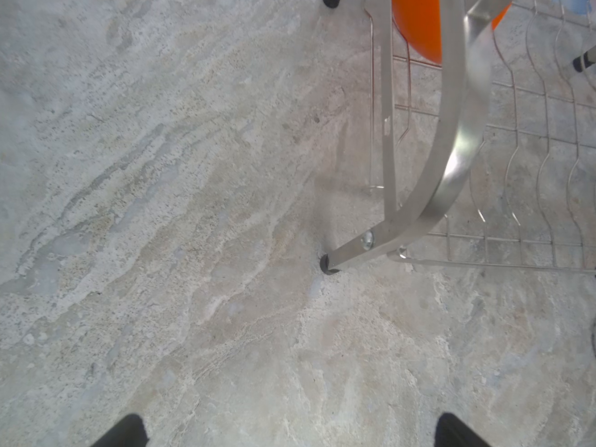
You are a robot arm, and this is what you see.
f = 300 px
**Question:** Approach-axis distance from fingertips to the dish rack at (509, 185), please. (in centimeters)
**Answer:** approximately 23.8 cm

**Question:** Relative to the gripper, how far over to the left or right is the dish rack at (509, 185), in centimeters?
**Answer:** 22.6 cm right

